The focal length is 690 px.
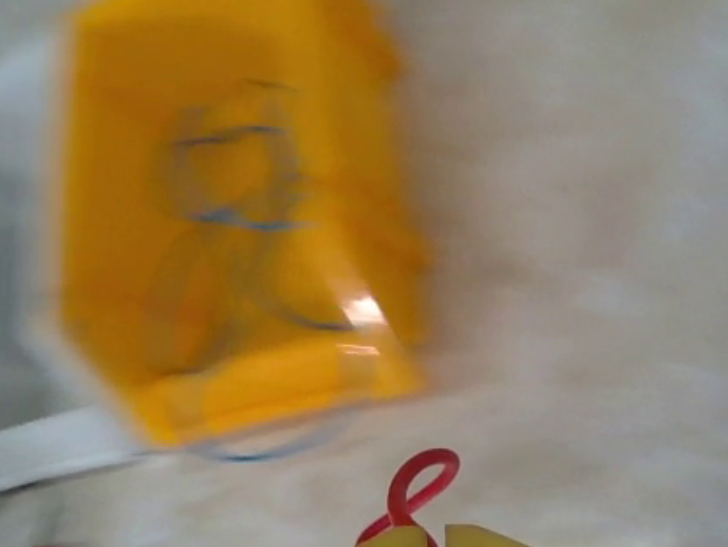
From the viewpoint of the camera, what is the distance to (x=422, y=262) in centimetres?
26.3

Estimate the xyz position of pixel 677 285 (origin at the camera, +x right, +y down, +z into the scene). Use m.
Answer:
(0.102, 0.004, 0.216)

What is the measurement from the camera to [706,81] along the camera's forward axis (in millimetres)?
229

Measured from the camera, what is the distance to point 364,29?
0.272m

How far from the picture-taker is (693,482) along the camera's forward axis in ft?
0.649

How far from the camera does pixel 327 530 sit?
0.262 m

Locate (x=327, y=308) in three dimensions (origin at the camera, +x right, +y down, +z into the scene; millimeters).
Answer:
(-14, 15, 286)

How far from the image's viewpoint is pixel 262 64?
327 millimetres

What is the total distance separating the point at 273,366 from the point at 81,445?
0.108m

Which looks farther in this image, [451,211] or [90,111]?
[90,111]

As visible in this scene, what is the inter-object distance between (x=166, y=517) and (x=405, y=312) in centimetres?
15.1

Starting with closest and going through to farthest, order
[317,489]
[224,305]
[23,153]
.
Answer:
1. [317,489]
2. [224,305]
3. [23,153]

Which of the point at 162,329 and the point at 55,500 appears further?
the point at 55,500

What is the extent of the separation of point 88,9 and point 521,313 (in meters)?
0.214

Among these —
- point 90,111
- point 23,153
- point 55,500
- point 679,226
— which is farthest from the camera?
point 23,153

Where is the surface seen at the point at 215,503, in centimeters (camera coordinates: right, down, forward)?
(-6.2, 9.8, 29.5)

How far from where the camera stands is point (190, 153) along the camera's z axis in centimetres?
33.6

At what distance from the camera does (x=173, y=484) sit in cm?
31.1

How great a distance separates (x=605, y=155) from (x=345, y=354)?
0.379 ft

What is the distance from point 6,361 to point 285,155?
178 millimetres

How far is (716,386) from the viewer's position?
20.2cm

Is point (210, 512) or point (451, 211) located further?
point (210, 512)

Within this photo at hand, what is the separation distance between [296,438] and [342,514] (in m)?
0.037
